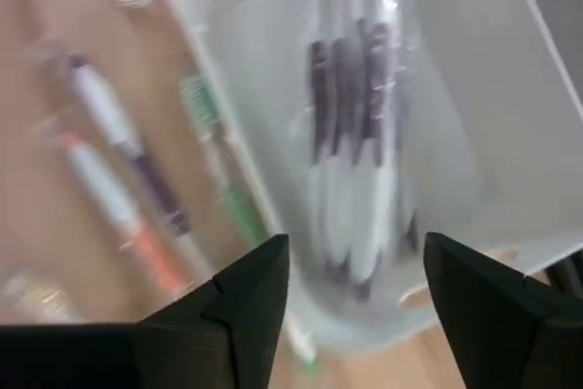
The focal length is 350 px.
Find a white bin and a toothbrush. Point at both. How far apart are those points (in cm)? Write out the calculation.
White bin: pixel (488, 152), depth ≈ 19.9 cm
Toothbrush: pixel (99, 182), depth ≈ 19.4 cm
Offset across the image ≈ 21.8 cm
Depth offset = 19.9 - 19.4 = 0.5 cm
Total distance = √(offset across the image² + depth offset²) = √(21.8² + 0.5²) = 21.8 cm
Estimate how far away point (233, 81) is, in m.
0.208
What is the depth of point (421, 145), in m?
0.217
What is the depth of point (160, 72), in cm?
20.6
